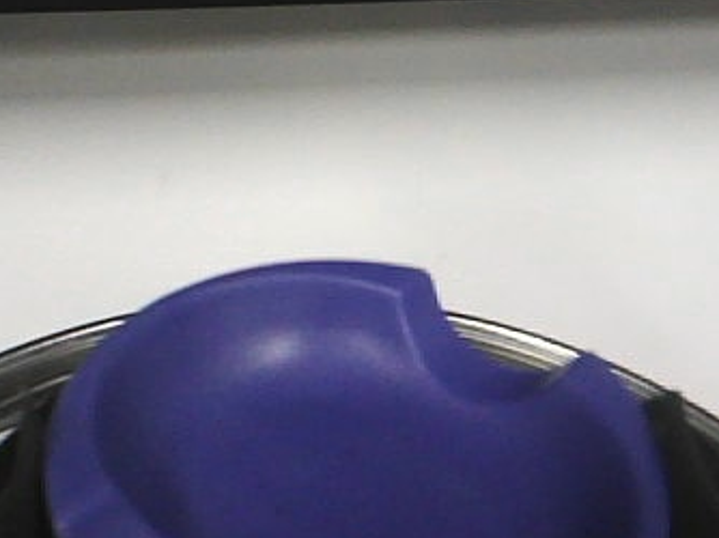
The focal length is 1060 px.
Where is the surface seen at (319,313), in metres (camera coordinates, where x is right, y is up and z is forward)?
(-0.005, -0.005, 0.125)

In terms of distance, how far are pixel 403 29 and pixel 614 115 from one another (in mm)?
87

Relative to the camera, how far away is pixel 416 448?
116 millimetres

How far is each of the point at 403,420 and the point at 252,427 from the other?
16 millimetres

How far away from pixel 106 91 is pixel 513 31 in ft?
0.473

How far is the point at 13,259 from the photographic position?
381 mm

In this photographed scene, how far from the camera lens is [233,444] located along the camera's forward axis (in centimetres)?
11.5

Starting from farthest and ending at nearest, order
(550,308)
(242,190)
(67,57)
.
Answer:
(550,308) → (242,190) → (67,57)

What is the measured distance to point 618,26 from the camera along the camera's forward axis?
1.237ft

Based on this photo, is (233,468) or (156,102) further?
(156,102)

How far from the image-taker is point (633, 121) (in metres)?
0.393

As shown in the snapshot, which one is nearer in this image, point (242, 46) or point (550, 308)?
point (242, 46)

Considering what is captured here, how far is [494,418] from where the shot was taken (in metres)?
0.117

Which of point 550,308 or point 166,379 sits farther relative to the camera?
point 550,308

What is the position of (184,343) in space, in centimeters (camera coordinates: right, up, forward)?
(-2.0, -0.8, 12.0)

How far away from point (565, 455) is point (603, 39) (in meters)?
0.295

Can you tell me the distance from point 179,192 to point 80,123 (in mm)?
42

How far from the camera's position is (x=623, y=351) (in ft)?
1.422

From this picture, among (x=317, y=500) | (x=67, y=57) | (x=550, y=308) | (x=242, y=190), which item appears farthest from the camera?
(x=550, y=308)

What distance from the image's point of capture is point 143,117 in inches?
14.41

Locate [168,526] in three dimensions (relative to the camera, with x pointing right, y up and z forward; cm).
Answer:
(-1.8, -2.4, 10.3)

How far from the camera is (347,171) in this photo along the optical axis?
1.265ft
